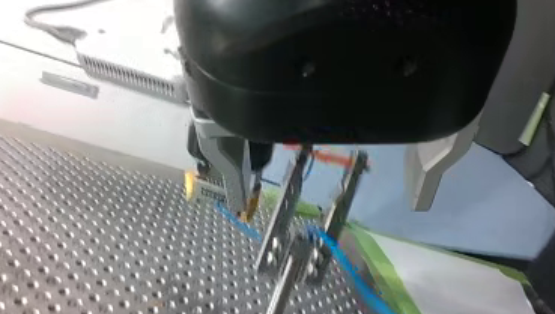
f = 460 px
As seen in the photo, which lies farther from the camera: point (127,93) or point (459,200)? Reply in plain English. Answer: Point (127,93) is more distant.
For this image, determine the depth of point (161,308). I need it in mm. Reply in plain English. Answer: 328 millimetres.
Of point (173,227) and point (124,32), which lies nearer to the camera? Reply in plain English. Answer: Looks like point (124,32).
